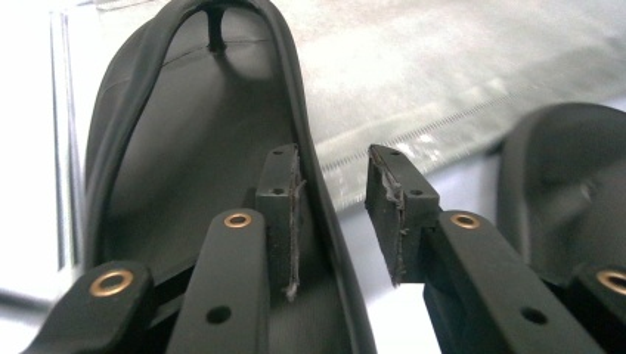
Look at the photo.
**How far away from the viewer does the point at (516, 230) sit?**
around 141mm

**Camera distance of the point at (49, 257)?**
around 153mm

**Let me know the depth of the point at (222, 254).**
around 64mm

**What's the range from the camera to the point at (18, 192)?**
around 172mm

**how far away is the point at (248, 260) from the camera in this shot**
around 62mm

